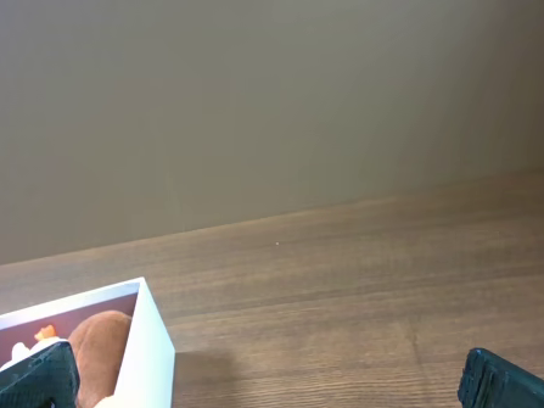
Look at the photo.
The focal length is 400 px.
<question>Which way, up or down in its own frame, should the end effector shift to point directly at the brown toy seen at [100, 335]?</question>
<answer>Move down.</answer>
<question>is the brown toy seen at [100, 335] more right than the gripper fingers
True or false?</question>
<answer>False</answer>
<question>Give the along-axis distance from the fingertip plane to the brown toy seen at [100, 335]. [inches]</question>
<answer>That'd be 6.5 inches.</answer>
